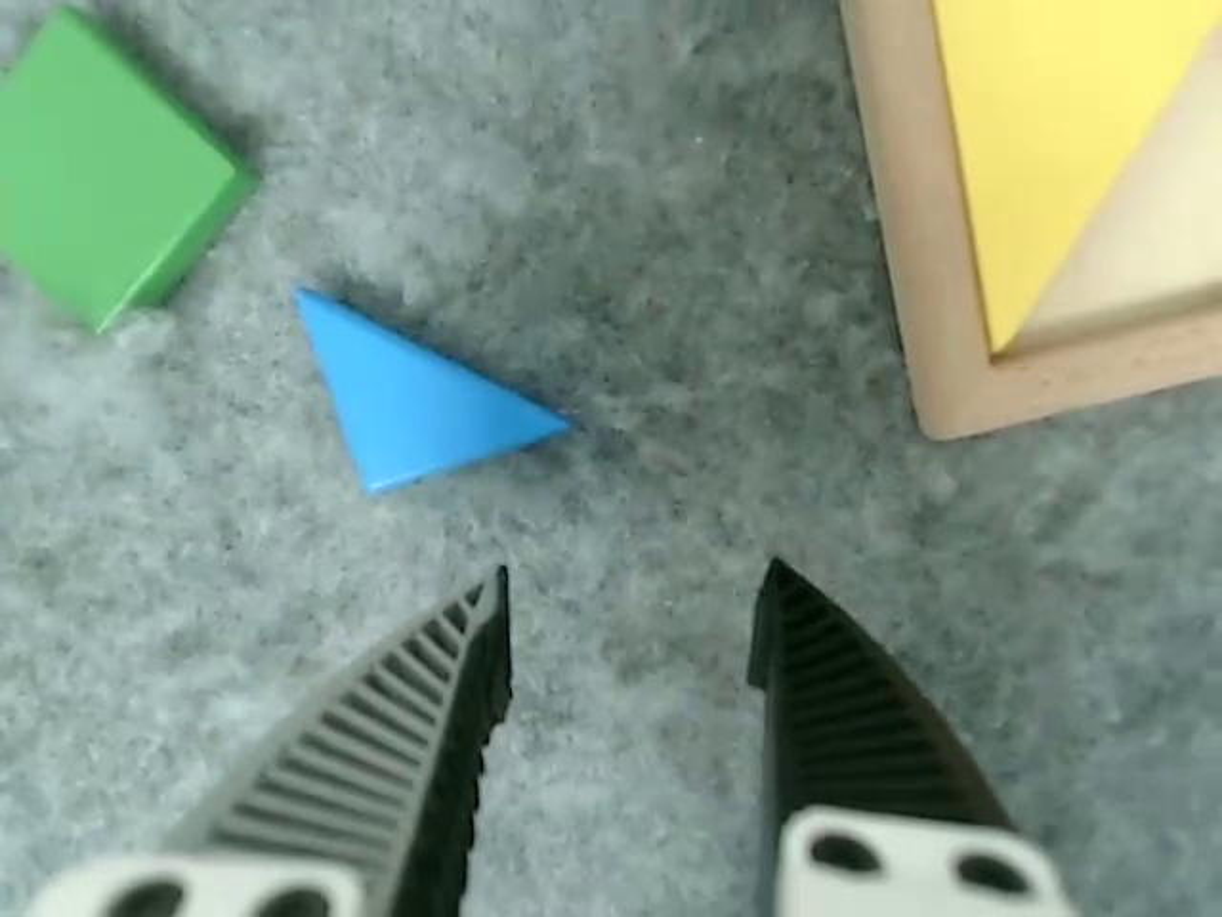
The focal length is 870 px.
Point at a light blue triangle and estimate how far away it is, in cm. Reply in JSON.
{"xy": [411, 400], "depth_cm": 13.4}
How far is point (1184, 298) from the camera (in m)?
0.131
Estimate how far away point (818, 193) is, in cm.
13.4
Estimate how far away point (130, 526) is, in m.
0.147
